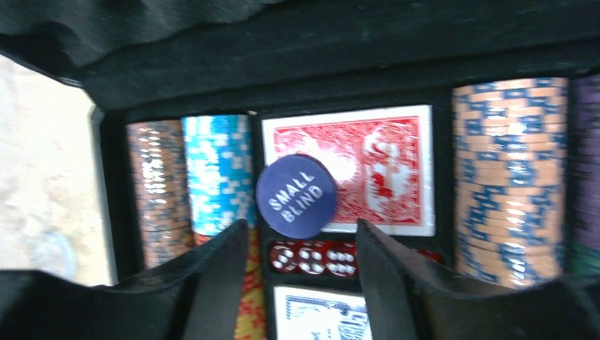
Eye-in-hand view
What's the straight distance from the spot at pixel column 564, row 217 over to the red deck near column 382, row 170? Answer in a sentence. The segment joining the spot at pixel column 564, row 217 and the red deck near column 382, row 170 has a length of 3.1 inches.
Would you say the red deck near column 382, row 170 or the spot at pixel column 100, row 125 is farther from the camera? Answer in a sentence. Between the red deck near column 382, row 170 and the spot at pixel column 100, row 125, the more distant from the lens is the spot at pixel column 100, row 125.
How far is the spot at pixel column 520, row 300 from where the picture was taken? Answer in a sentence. The distance between the lens and the spot at pixel column 520, row 300 is 1.6 inches.
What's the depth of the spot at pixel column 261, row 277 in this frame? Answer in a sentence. Measured from the camera, the spot at pixel column 261, row 277 is 7.5 inches away.
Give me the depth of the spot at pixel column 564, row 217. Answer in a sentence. The depth of the spot at pixel column 564, row 217 is 4.9 inches.
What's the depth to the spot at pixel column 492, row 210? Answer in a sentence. The distance between the lens and the spot at pixel column 492, row 210 is 4.9 inches.
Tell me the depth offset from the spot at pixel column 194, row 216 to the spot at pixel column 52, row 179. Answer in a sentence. From the camera, the spot at pixel column 52, row 179 is more distant than the spot at pixel column 194, row 216 by 4.7 inches.
